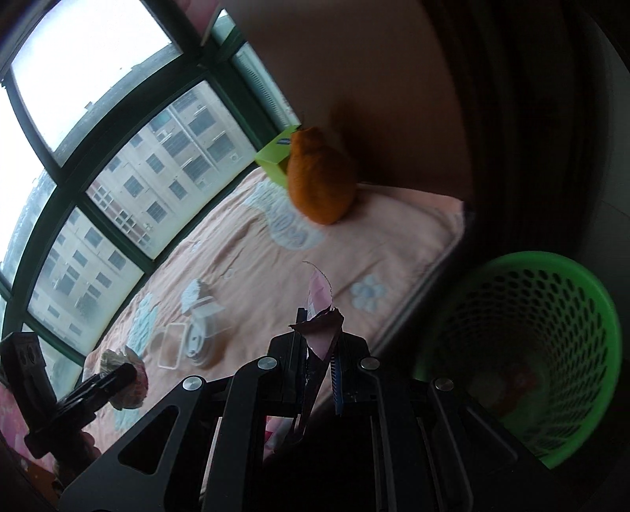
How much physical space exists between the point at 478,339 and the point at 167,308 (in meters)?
0.656

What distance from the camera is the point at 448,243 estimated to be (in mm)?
242

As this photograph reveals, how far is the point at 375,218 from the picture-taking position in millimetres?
329

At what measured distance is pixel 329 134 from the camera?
36.3 cm

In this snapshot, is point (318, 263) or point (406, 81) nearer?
point (406, 81)

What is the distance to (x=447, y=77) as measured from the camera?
0.486 feet

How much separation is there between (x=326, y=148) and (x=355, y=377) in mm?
313

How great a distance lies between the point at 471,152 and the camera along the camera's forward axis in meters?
0.197

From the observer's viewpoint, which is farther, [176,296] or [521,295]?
[176,296]

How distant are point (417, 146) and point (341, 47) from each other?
147 mm

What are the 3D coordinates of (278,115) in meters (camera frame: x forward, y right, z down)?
(0.770, -0.140, -0.502)

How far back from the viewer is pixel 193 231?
73.1 cm

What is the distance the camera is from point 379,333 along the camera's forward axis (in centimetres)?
22.6

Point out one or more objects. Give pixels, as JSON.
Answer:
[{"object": "green basket", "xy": [551, 338]}]

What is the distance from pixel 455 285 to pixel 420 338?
0.083m

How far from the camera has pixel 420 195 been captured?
30.4 centimetres

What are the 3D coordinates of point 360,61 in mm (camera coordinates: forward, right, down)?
(200, 47, -210)

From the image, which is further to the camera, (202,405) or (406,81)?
(406,81)
